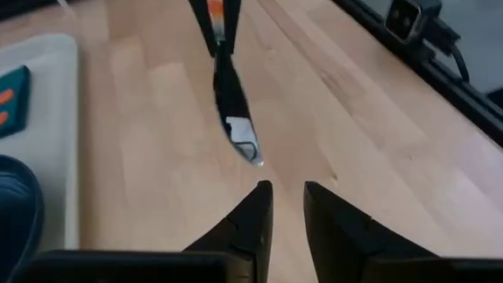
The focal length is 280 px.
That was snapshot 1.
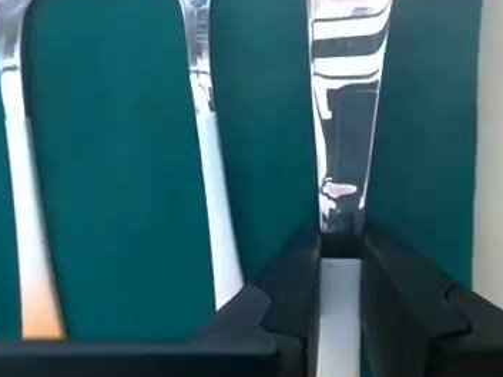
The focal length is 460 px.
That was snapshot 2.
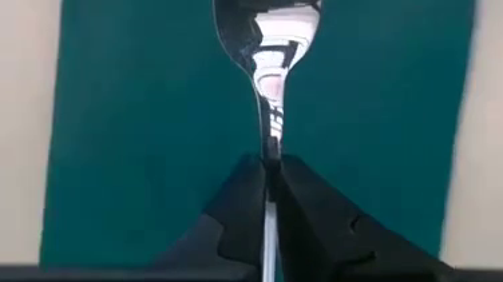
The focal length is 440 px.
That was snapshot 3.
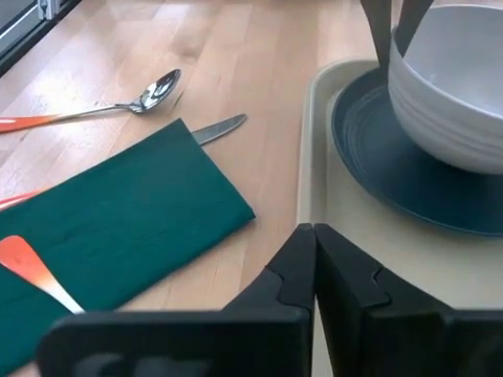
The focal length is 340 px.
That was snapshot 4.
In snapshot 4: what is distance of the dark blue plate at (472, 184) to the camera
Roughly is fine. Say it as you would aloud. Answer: Twenty-four centimetres.
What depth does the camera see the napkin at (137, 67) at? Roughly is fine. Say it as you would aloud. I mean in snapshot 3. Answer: Twelve centimetres.
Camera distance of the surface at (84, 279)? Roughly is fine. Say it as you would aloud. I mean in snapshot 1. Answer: Four centimetres.
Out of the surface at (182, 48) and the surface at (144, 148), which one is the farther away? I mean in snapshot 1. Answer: The surface at (182, 48).
